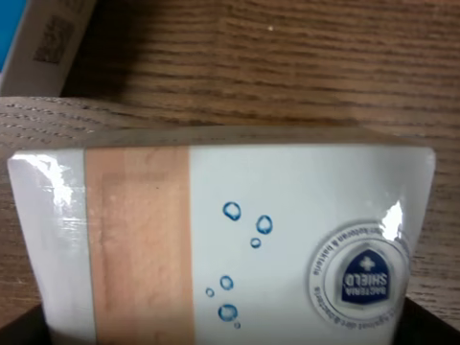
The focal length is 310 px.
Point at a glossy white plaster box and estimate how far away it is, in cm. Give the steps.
Location: (220, 239)
Opposite edges: (25, 237), (418, 237)
Apparent size = 418 - 25 = 393 px
Real size ~ 7.4 cm
Depth = focal length * real size / apparent size = 310 * 7.4 / 393 = 5.8 cm
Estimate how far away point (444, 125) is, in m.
0.09
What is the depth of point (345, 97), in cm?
9.1
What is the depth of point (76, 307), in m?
0.06
